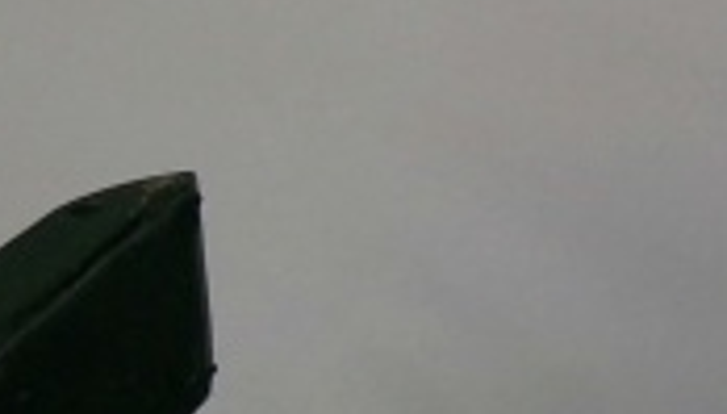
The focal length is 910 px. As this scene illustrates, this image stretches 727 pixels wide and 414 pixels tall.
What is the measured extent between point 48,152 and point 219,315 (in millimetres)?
80

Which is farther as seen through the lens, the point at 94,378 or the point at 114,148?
the point at 114,148

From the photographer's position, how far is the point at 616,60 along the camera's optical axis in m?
0.220

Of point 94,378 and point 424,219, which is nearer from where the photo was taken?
point 94,378

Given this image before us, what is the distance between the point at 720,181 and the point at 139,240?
14.5 cm

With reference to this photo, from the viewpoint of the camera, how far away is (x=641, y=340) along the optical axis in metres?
0.173

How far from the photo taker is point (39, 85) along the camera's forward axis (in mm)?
278

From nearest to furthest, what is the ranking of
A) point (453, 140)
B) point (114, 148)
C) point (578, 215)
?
point (578, 215) → point (453, 140) → point (114, 148)

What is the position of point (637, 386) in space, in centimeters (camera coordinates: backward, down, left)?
(-16.8, 3.4, -5.2)

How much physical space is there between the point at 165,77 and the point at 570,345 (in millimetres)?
143

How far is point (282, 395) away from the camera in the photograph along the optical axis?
7.57 inches

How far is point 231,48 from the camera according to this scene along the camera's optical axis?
265 mm

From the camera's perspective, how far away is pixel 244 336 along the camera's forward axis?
20.3 cm

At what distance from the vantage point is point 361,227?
0.697 ft

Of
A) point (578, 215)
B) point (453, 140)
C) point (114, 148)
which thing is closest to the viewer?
point (578, 215)

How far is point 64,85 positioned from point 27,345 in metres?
0.219

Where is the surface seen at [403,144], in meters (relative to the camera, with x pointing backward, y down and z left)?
(-0.224, -0.015, -0.010)

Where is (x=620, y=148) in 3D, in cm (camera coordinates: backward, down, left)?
(-20.4, -1.3, -5.9)

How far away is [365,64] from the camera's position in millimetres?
245

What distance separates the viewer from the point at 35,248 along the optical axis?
0.261 ft

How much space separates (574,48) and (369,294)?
0.273 ft

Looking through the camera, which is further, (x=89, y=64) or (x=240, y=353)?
(x=89, y=64)

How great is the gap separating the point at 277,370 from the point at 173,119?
86mm
